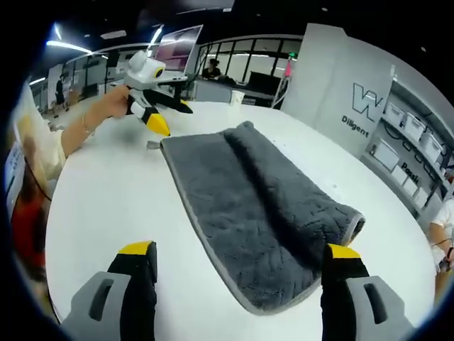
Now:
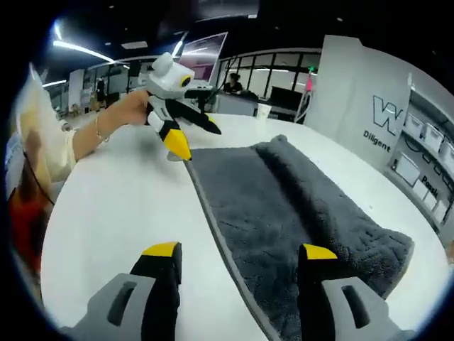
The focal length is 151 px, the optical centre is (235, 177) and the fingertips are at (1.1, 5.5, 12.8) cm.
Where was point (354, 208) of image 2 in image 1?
[309, 185]
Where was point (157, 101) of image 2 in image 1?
[136, 92]
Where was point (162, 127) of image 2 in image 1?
[144, 113]
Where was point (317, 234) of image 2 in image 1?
[269, 205]
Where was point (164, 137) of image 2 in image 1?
[147, 121]
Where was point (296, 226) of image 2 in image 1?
[254, 201]
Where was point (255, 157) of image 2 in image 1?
[223, 142]
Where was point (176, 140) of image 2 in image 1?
[158, 122]
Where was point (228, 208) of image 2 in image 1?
[199, 192]
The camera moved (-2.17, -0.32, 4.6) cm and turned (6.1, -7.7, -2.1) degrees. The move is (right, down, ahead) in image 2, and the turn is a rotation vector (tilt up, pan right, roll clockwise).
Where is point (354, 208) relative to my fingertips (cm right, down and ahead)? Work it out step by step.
Same point in image 1: (309, 185)
Lens distortion: too large to triangulate
Depth ≈ 17.5 cm
Right of the camera ≈ 18.4 cm
Down from the camera ≈ 4.8 cm
From the fingertips = (right, down, depth) - fingertips = (18.4, 4.8, 17.5) - (1.1, 5.5, 12.8) = (17.3, -0.7, 4.7) cm
If I closed now, would that point be between the fingertips? no
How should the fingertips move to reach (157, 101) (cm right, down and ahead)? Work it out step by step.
Same point in image 1: (136, 92)
Lens distortion: too large to triangulate
Depth ≈ 20.0 cm
Right of the camera ≈ -12.8 cm
Down from the camera ≈ -12.5 cm
From the fingertips = (right, down, depth) - fingertips = (-12.8, -12.5, 20.0) - (1.1, 5.5, 12.8) = (-13.9, -18.0, 7.2) cm
If I closed now, would that point be between the fingertips? no
